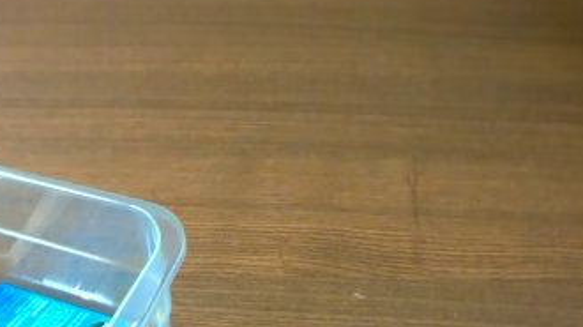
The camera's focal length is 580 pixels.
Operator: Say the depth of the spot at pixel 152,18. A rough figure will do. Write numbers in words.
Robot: five hundred twenty-nine millimetres
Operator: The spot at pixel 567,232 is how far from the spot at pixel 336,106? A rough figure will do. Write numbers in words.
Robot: one hundred seventy-five millimetres
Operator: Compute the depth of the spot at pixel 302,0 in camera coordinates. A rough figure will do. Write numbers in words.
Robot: five hundred fifty-five millimetres
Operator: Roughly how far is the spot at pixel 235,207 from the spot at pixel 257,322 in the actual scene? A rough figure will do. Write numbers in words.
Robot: eighty-three millimetres
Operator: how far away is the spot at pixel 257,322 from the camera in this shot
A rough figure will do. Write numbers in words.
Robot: two hundred seventy-four millimetres
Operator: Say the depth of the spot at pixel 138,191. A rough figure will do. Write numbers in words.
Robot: three hundred forty-nine millimetres
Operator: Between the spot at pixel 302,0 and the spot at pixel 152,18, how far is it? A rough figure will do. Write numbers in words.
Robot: one hundred forty-one millimetres
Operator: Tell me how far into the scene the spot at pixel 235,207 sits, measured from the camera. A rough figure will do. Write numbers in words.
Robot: three hundred thirty-seven millimetres
